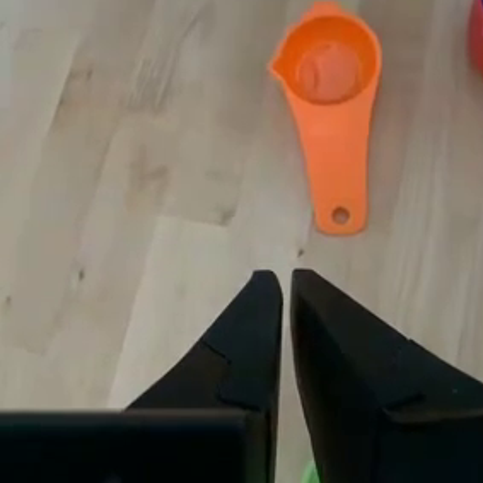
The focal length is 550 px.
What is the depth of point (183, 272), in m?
0.342
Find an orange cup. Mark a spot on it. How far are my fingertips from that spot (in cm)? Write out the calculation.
Where the fingertips would meet: at (288, 299), depth ≈ 11.0 cm
Orange cup: at (325, 65), depth ≈ 35.3 cm
Ahead = object depth - fingertip depth = 35.3 - 11.0 = 24.3 cm
Right of the fingertips ≈ 4.6 cm
Down from the fingertips ≈ -10.7 cm
Total distance = sqrt(ahead^2 + right^2 + down^2) = sqrt(24.3^2 + 4.6^2 + (-10.7)^2) = 26.9 cm
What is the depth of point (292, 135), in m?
0.353
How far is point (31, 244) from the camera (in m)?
0.365
